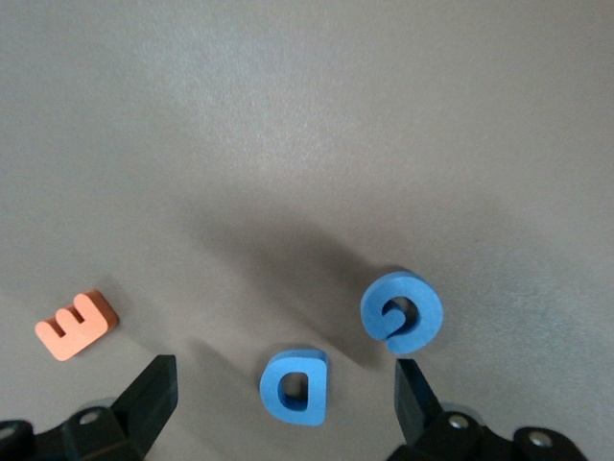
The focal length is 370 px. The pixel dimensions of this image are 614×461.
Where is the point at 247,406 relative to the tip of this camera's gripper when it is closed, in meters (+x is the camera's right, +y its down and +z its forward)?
(-0.018, 0.016, 0.005)

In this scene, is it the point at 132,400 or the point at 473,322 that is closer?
the point at 132,400

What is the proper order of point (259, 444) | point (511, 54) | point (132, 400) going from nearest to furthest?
point (132, 400)
point (511, 54)
point (259, 444)

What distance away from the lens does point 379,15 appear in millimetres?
142

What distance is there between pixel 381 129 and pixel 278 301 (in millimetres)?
83

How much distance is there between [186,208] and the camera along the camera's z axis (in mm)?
158

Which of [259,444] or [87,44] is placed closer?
[87,44]

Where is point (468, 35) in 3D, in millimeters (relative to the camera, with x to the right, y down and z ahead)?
(60, -76, 140)

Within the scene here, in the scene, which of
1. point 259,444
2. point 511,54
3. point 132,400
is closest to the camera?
point 132,400

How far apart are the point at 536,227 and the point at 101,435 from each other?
0.165m

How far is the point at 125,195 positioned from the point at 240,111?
61 mm

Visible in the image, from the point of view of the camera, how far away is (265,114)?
5.91 inches

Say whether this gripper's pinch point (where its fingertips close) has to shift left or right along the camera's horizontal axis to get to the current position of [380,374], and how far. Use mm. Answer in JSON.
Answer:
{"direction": "right", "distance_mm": 41}

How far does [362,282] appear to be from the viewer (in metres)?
0.157

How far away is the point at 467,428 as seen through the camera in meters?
0.101

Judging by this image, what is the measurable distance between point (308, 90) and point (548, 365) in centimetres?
15.2

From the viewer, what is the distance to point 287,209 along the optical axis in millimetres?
155

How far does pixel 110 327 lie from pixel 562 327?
194 mm

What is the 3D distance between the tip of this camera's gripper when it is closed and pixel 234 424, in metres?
0.036

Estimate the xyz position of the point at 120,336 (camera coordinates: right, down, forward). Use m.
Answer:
(-0.087, 0.047, 0.169)

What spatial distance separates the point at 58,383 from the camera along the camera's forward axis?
17.5cm

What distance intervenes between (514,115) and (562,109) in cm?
1.8

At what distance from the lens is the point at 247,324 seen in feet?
0.537

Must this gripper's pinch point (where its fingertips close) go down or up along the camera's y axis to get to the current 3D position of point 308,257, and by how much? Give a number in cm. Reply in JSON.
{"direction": "up", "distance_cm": 5.2}

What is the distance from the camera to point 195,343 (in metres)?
0.167

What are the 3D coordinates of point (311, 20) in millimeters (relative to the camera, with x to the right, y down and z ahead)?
(1, -83, 144)

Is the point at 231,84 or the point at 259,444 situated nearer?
the point at 231,84
